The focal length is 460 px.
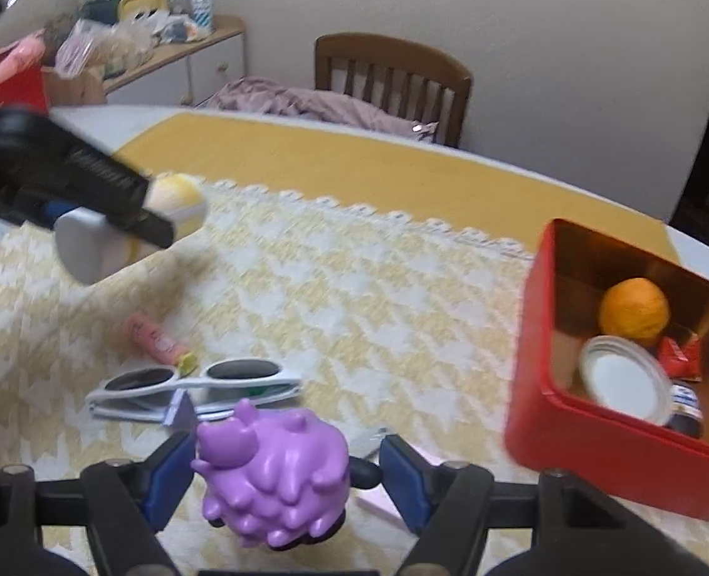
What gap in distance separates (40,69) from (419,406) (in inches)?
29.61

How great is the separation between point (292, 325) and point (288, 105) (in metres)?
0.825

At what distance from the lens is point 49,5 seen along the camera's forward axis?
2.407ft

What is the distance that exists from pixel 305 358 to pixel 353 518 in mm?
110

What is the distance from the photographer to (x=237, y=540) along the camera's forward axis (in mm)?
197

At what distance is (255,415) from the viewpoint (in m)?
0.130

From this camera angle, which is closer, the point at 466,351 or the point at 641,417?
the point at 641,417

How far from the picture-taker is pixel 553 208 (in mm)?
483

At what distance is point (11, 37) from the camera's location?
2.140 feet

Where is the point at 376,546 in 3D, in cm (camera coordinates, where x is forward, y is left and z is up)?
(20.4, -1.4, -12.5)

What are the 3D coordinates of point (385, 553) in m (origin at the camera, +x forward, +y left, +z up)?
(0.202, -0.019, -0.128)

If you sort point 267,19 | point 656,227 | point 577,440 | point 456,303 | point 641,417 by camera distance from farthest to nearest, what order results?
1. point 267,19
2. point 656,227
3. point 456,303
4. point 641,417
5. point 577,440

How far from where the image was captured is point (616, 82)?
38.89 inches

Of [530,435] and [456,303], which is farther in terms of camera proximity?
[456,303]

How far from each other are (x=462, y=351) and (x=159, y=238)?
20.6cm

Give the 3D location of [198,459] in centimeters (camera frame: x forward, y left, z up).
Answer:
(11.8, 4.3, -4.7)

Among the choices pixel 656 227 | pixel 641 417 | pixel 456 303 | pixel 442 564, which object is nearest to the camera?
pixel 442 564

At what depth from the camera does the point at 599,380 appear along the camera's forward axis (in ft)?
0.865

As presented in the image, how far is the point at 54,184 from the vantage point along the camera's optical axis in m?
0.166

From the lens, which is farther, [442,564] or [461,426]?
[461,426]

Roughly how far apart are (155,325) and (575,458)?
271 millimetres

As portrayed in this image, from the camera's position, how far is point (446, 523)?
0.231ft

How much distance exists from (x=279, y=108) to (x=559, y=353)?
2.839 ft
